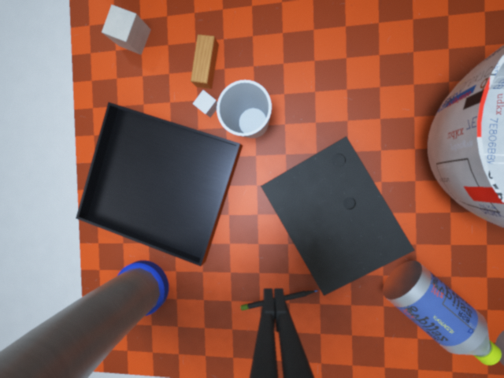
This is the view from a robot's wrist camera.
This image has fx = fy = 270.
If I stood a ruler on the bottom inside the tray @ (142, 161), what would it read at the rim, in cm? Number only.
2.1

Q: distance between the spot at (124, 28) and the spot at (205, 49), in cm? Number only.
13.0

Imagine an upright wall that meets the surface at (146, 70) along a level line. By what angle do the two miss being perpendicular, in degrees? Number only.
0

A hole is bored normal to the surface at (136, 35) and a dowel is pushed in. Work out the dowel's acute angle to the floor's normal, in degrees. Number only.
90

